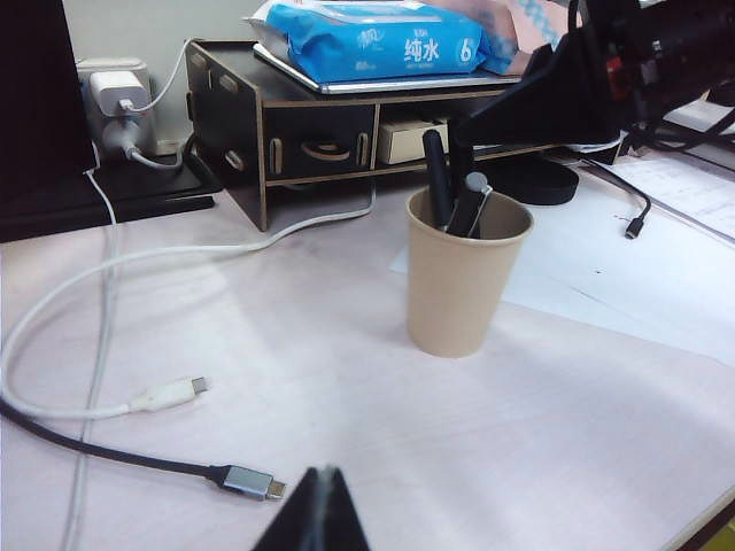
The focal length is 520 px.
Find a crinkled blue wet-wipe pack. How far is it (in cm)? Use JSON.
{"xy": [340, 40], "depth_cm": 40.9}
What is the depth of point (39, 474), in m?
0.241
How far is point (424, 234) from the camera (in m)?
0.291
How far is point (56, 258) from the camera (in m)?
0.389
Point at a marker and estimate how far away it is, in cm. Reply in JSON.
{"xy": [476, 189], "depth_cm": 25.6}
